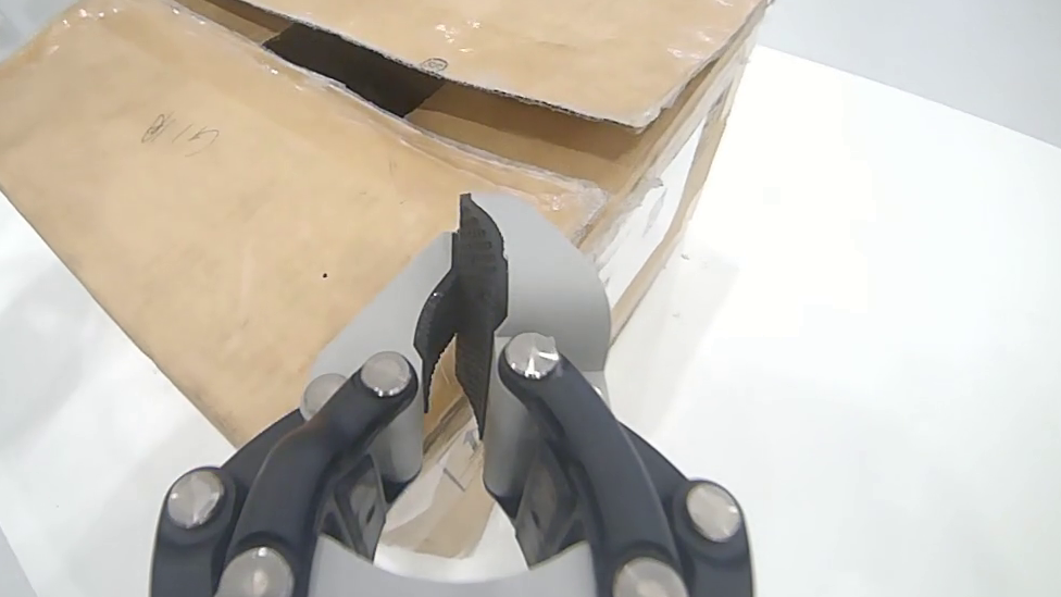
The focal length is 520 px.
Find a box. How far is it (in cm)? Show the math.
Position in the image: (236, 138)
Endpoints: (37, 230), (763, 11)
Apparent size = √((763 - 37)² + (230 - 11)²) = 758 px
Actual size ≈ 28.3 cm
Distance from the camera = focal length · actual size / apparent size = 520 · 28.3 / 758 = 19.4 cm
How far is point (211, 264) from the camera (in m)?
0.168
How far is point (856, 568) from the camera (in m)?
0.223
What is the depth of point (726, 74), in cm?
19.3
